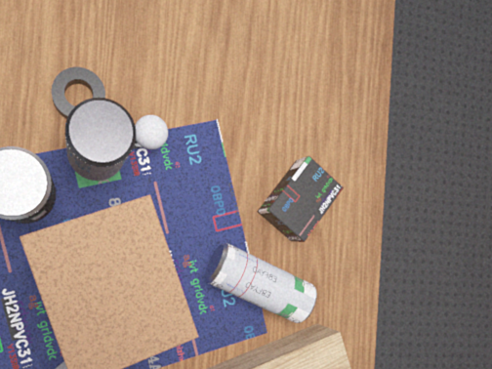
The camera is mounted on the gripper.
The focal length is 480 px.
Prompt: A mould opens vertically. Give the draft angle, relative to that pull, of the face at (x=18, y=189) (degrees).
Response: 90

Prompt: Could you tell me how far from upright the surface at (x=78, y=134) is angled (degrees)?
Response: 90

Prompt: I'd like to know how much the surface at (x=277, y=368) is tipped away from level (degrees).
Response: 0

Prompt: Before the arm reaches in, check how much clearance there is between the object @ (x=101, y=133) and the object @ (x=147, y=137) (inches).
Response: 0.5

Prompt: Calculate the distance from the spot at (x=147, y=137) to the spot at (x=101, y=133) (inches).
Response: 4.1

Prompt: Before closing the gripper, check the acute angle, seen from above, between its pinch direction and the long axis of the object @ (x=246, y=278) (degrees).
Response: 24

